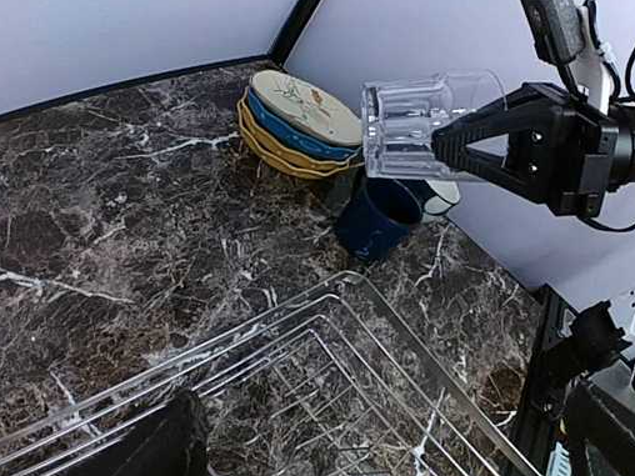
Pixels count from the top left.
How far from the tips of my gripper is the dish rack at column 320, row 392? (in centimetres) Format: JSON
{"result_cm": 34.0}
